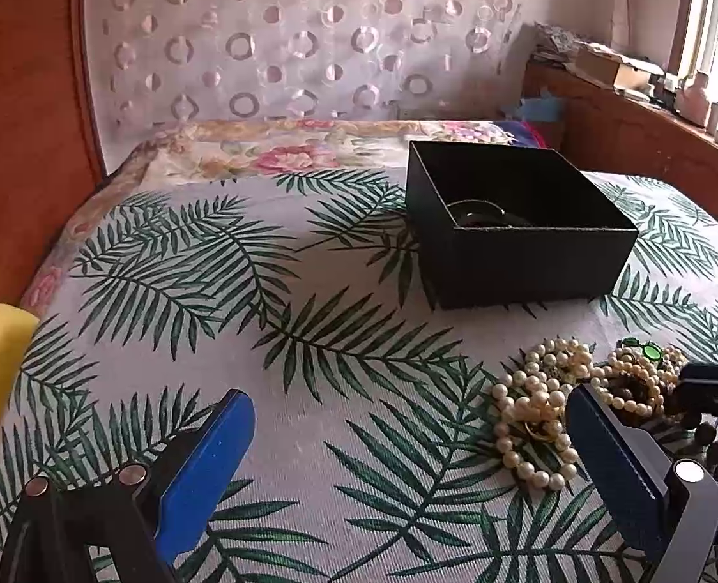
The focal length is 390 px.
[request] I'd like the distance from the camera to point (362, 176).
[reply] 0.360 meters, roughly.
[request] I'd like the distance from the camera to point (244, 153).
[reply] 1.137 meters, roughly.
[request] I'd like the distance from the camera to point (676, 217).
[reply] 0.332 meters, roughly.
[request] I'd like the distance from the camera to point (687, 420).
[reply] 0.146 meters, roughly.
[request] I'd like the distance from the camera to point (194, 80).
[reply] 1.701 meters, roughly.
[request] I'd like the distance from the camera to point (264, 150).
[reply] 1.161 meters, roughly.
